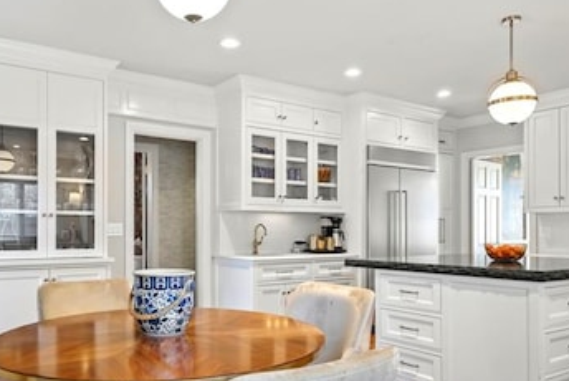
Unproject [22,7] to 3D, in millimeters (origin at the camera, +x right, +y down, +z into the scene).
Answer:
(-1654, -1145, 3241)

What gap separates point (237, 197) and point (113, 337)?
3.33 meters

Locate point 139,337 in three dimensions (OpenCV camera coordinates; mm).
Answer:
(-478, 482, 1648)

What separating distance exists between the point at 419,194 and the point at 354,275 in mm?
1256

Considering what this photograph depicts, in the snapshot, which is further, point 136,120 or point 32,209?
point 136,120

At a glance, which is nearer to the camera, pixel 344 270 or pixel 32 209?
pixel 32 209

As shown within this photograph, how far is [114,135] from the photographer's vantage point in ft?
15.2

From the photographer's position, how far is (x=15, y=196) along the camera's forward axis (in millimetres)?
3820

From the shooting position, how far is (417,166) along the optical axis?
6035mm

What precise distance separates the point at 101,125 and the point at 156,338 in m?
3.02

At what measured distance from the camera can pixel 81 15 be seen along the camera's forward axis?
3.40m

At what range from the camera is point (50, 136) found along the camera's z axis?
3.98m

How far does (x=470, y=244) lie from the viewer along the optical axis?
6987 mm

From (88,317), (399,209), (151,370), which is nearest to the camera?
(151,370)

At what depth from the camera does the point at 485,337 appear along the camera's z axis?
2.92m

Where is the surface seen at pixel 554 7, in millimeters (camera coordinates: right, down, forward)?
(1715, -1156, 3540)

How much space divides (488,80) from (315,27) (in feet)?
7.47

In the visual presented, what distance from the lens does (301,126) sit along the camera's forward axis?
17.7 ft

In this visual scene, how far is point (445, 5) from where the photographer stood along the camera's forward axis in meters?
3.48

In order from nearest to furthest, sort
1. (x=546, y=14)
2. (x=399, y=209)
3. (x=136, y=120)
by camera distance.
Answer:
(x=546, y=14)
(x=136, y=120)
(x=399, y=209)

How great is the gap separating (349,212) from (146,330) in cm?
420

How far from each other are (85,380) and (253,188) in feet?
12.9

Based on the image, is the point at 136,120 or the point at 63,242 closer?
the point at 63,242
